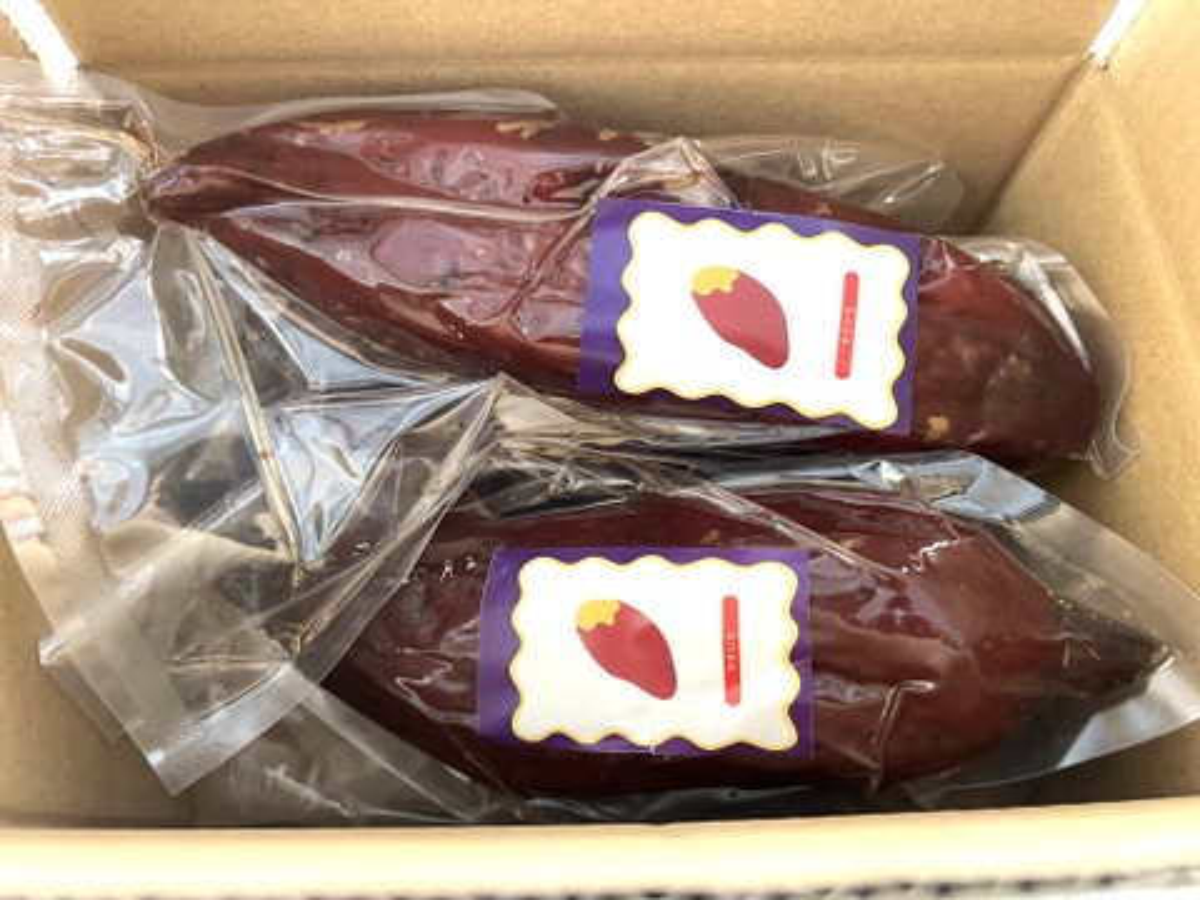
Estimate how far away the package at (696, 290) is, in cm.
21.1
